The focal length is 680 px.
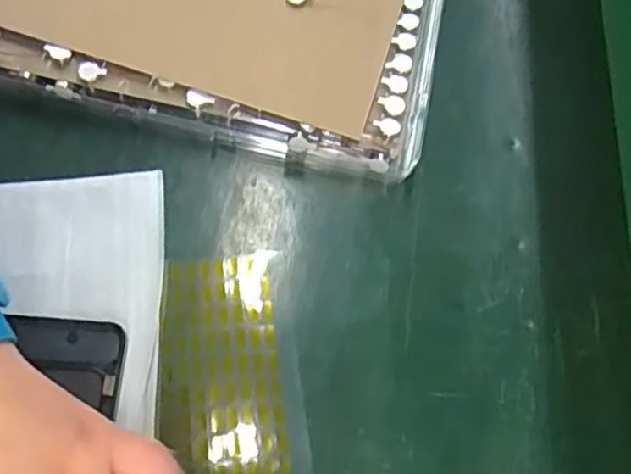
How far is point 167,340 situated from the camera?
276mm

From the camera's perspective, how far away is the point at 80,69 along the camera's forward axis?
11.73 inches

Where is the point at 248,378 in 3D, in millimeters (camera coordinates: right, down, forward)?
(-27, 55, 276)

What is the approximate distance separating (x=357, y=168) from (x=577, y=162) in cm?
10.3

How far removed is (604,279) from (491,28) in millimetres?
142

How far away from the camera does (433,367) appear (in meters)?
0.29

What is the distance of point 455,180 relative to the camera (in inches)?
12.48

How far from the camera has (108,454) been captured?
0.762 ft

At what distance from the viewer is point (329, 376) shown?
282 mm

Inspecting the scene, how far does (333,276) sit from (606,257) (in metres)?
0.12

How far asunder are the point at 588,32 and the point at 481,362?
17.7cm

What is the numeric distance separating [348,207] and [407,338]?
0.06 meters

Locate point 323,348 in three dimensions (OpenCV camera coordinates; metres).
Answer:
(0.003, 0.045, 0.287)

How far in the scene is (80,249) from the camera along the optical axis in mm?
286

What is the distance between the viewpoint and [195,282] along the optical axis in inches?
11.25

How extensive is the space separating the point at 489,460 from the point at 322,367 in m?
0.07

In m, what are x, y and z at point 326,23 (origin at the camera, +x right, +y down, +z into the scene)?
(0.005, -0.102, 0.317)

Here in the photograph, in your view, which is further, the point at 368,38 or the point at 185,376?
the point at 368,38

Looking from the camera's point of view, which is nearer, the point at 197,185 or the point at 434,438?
the point at 434,438

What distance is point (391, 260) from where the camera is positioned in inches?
11.96

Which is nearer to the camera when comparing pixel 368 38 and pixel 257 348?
pixel 257 348
